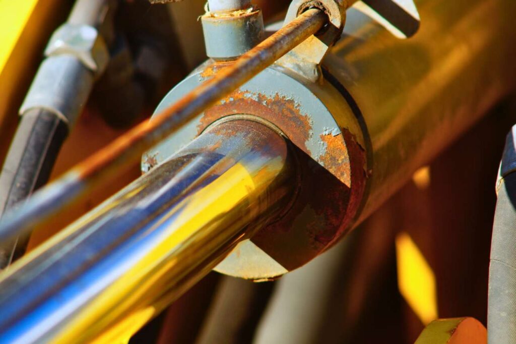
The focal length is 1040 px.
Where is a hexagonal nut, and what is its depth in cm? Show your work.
Location: (80, 46)
Edge pixels: (52, 35), (109, 58)
Size in the image = √((109 − 52)² + (58 − 35)²) = 61 px
Actual size ≈ 3.6 cm
Distance = focal length × actual size / size in the image = 1040 × 3.6 / 61 = 61.4 cm
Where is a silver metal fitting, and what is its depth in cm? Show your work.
Location: (60, 88)
Edge pixels: (21, 114), (85, 66)
Size in the image = √((85 − 21)² + (114 − 66)²) = 80 px
Actual size ≈ 4.6 cm
Distance = focal length × actual size / size in the image = 1040 × 4.6 / 80 = 59.8 cm
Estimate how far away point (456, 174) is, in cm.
68.3
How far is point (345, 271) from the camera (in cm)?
66.1
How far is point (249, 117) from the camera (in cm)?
46.9
